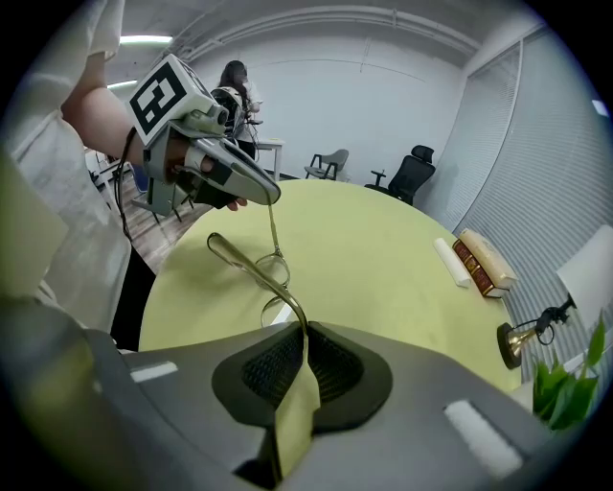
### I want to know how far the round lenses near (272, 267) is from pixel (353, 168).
2.41 m

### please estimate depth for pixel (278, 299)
0.18 m

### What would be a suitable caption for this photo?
A pair of thin-framed glasses is handled by two grippers over a round table in an office-like room.

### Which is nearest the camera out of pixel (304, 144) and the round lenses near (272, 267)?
the round lenses near (272, 267)

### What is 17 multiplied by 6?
17 multiplied by 6 is 102.

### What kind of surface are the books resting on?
A yellow-green round tabletop

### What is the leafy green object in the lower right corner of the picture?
It is a plant with green leaves.

